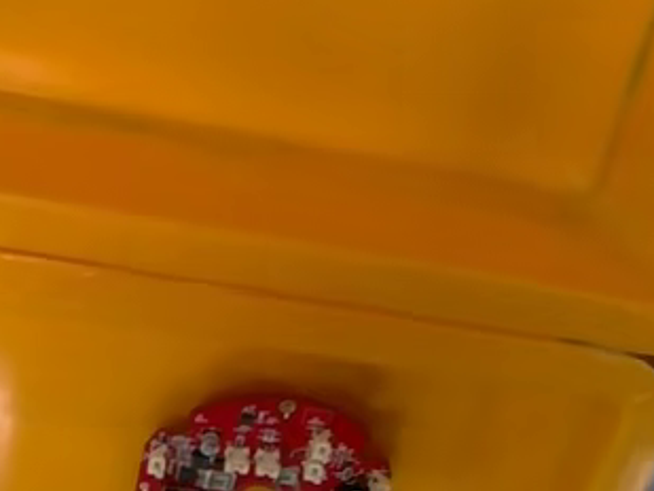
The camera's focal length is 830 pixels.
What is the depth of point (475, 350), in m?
0.225
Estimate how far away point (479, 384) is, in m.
0.304
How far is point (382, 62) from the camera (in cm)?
26.5
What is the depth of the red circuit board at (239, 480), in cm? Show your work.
Real size ~ 9.1 cm
Edges: (138, 480), (388, 480)
Apparent size = 388 - 138 = 250 px
Distance = focal length * real size / apparent size = 830 * 9.1 / 250 = 30.2 cm
